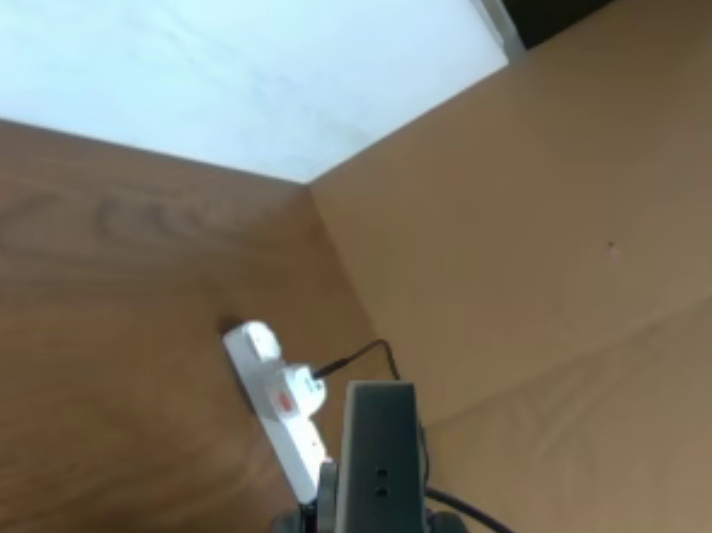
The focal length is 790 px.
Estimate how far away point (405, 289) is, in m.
1.18
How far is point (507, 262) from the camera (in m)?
1.13
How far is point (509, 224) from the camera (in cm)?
112.8
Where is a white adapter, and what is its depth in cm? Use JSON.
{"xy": [286, 393], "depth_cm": 75.1}
